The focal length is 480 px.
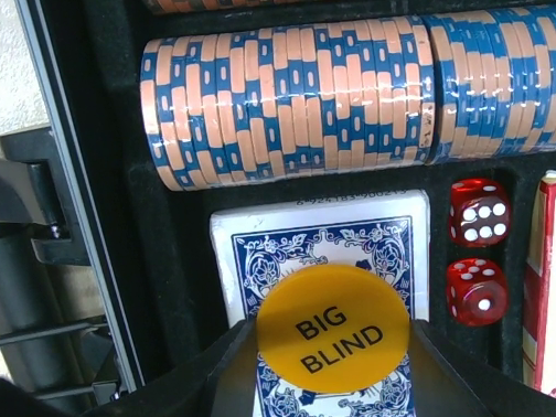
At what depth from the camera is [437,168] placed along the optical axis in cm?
13.7

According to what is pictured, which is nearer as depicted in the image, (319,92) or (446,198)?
(319,92)

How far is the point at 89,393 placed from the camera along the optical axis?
17.9cm

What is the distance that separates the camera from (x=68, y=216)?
0.12m

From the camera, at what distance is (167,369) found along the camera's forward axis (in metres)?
0.14

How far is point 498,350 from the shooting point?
16.8 centimetres

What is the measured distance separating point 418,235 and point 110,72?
0.312 ft

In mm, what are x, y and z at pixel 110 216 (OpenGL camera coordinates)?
(-40, -2, -122)

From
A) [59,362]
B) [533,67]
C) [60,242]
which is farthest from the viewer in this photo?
[59,362]

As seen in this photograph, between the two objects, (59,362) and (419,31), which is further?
(59,362)

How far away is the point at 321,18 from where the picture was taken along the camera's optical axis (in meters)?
0.12

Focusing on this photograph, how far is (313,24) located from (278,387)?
11.7cm

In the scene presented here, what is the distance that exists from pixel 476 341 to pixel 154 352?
11.3cm

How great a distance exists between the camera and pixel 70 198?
12.1 centimetres

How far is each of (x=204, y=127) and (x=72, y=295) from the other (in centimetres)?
10.0

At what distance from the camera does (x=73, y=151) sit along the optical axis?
114 millimetres

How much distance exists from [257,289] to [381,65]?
7.8 centimetres

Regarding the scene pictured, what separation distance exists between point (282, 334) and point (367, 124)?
0.239 feet

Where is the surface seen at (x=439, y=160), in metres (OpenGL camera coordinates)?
(0.043, 0.013, -0.123)

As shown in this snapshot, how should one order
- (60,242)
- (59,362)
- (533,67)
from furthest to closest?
(59,362), (60,242), (533,67)

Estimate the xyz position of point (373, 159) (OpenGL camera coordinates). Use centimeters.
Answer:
(2.5, 1.3, -12.0)

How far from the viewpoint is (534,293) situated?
0.15 m

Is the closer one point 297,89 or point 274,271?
point 297,89
